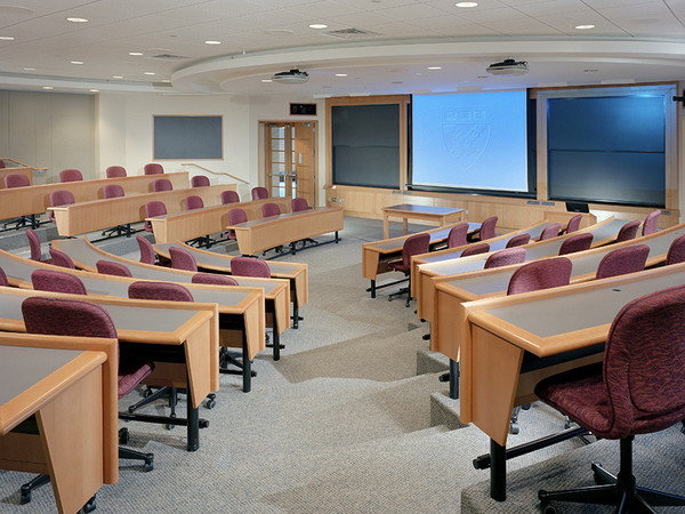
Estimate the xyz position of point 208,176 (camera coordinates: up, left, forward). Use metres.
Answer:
(2.09, 3.48, 16.55)

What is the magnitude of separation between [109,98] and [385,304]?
444 inches

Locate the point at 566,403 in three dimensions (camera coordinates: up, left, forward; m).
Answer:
(-0.54, -0.82, 2.33)

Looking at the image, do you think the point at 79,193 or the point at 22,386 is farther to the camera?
the point at 79,193

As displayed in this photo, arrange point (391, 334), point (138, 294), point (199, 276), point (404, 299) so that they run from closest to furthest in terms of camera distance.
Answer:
point (138, 294) < point (199, 276) < point (391, 334) < point (404, 299)

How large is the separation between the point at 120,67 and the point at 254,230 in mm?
4497

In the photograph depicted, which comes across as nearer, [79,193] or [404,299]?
[404,299]

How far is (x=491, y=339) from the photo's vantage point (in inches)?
94.8

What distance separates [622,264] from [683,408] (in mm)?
2394

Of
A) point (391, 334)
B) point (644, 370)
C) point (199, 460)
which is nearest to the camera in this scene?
point (644, 370)

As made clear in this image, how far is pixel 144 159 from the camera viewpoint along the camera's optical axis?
1639 cm

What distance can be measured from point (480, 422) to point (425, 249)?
5.51 meters

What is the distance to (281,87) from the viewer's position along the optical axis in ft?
42.7

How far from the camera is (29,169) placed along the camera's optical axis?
13055 millimetres

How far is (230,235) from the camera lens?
10477mm

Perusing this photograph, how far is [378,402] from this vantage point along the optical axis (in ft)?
14.6

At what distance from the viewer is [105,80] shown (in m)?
14.4

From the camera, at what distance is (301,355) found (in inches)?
231

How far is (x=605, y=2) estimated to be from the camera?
5996 millimetres

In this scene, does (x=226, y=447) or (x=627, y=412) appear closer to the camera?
(x=627, y=412)

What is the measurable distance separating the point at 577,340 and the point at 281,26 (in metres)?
6.06

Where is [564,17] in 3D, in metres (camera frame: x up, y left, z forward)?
(2.52, -2.34, 6.71)

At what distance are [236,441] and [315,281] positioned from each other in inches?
212
